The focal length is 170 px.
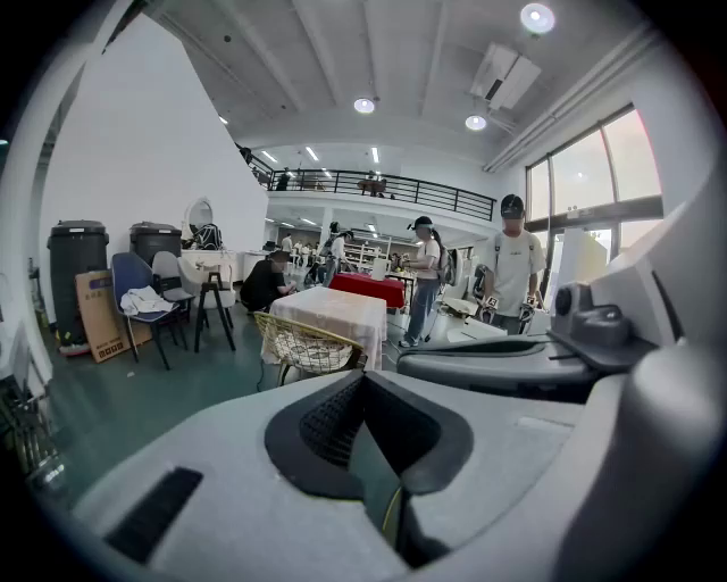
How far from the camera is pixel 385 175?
4628 millimetres

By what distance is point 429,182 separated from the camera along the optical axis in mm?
4416

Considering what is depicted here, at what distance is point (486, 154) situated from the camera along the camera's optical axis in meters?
3.71

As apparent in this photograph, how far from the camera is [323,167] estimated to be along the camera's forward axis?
5031 millimetres

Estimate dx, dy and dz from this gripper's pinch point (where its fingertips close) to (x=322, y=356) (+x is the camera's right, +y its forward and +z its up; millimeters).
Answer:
(-216, 697, -291)

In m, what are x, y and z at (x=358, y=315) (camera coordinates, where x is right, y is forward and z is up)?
(-0.031, 0.952, -0.158)

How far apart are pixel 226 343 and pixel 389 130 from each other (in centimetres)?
572.6

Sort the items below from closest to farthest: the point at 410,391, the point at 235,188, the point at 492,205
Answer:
the point at 410,391, the point at 235,188, the point at 492,205

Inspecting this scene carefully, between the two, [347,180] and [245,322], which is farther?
[347,180]

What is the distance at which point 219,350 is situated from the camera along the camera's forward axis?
1229mm

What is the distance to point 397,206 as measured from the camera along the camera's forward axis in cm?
455.4

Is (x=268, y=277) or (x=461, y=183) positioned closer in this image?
(x=268, y=277)

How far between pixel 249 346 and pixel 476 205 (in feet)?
20.01

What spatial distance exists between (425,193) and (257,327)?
17.174ft

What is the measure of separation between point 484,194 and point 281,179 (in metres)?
6.52

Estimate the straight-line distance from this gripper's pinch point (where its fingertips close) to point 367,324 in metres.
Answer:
0.75

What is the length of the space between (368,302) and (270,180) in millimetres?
6076

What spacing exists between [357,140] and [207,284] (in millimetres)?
5220

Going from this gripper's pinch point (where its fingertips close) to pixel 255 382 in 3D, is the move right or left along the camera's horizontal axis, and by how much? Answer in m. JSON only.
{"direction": "left", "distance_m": 0.792}

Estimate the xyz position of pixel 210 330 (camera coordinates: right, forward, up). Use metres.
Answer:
(-1.653, 1.462, -0.465)

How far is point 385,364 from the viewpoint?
1552 millimetres

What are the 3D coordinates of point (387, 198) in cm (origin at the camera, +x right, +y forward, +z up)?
(72.3, 481.0, 268.3)

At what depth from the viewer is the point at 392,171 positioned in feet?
15.32

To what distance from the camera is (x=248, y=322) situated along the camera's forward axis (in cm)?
188.1

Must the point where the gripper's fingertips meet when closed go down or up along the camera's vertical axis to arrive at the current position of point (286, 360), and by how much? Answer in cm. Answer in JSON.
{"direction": "down", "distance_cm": 28.6}

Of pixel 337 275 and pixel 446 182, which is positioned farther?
pixel 446 182

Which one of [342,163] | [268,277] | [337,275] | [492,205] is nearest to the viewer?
[337,275]
